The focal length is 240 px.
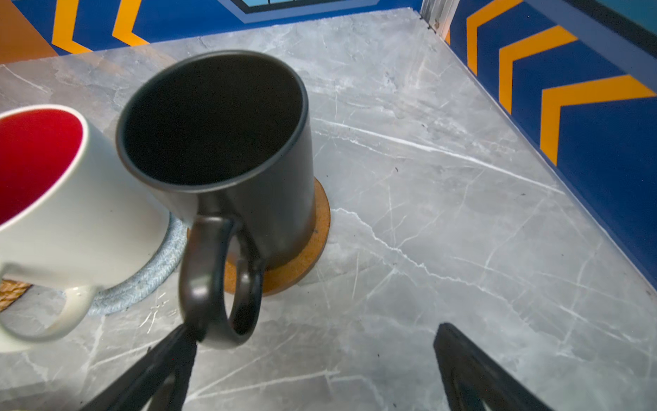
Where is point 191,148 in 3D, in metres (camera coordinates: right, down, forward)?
(-0.083, -0.032, 0.138)

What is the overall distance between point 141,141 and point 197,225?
0.048m

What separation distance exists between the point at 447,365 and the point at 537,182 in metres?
0.200

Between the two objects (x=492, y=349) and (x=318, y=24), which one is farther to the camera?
(x=318, y=24)

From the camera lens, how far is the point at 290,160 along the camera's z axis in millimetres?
91

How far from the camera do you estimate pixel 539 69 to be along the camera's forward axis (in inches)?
10.90

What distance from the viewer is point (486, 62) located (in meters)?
0.342

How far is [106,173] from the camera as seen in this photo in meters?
0.125

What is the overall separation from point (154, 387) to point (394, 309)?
0.444 ft

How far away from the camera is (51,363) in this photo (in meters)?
0.145

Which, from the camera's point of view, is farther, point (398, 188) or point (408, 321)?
point (398, 188)

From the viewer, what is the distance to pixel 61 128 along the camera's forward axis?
137mm

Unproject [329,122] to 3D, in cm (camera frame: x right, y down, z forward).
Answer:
(0.0, -8.2, 24.8)

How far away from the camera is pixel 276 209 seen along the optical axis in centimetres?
10.6

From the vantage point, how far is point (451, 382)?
88 millimetres

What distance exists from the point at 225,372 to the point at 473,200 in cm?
21.8

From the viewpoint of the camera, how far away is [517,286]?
173 mm

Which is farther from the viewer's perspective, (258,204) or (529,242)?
(529,242)

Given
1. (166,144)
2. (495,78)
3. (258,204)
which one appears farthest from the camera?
(495,78)

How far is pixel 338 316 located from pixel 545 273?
5.95 inches

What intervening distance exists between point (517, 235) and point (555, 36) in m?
0.219

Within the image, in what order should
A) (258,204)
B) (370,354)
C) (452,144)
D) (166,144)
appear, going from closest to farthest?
(258,204) → (166,144) → (370,354) → (452,144)

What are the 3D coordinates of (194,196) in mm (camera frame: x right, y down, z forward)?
(-47, -3, 80)
